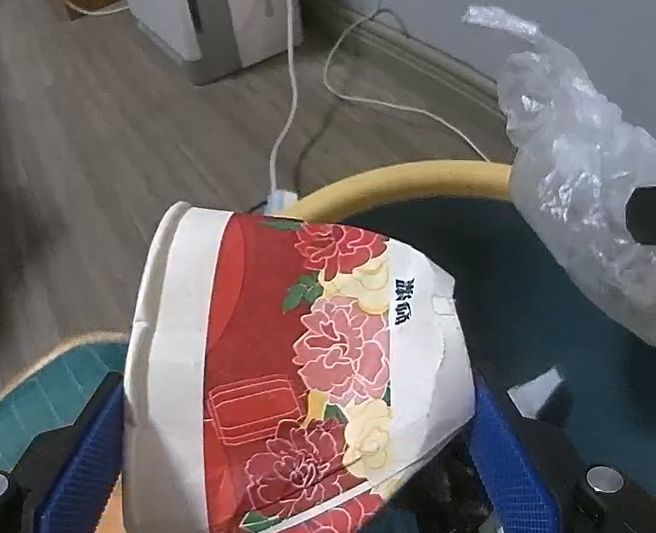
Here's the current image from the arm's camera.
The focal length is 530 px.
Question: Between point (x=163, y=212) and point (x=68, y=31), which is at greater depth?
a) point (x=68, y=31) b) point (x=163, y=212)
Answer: a

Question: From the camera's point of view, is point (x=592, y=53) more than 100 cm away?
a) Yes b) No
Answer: b

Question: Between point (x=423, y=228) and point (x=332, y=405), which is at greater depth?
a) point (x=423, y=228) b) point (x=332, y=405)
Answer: a

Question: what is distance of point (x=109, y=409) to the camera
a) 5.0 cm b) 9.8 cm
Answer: b

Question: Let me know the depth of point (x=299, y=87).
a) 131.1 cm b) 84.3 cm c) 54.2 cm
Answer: b

